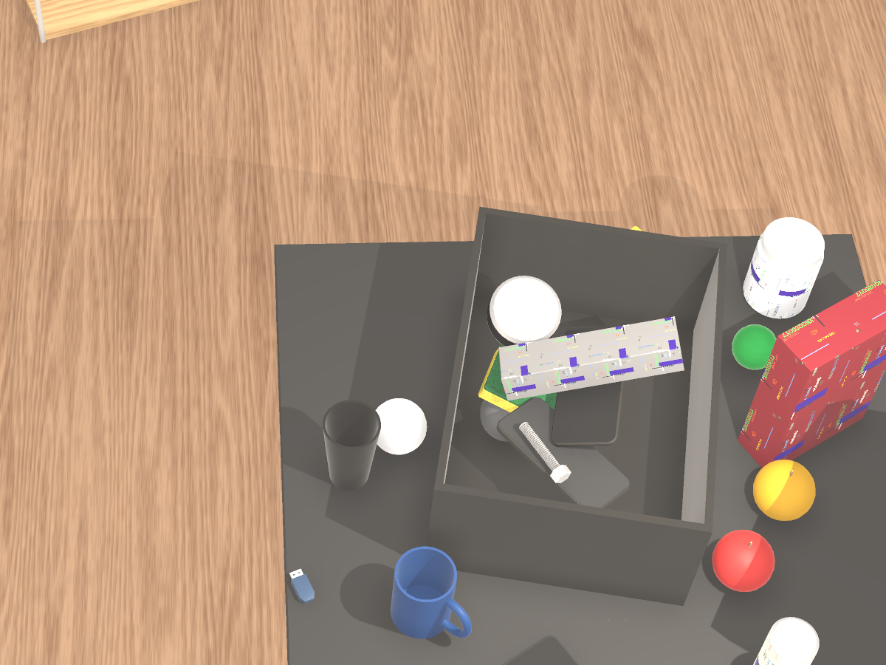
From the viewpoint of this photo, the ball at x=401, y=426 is 6.8 feet away.
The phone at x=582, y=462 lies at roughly 6.6 feet from the camera.
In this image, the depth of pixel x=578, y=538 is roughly 6.3 feet.
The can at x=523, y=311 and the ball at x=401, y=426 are 0.6 feet apart.
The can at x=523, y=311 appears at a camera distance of 6.8 feet.
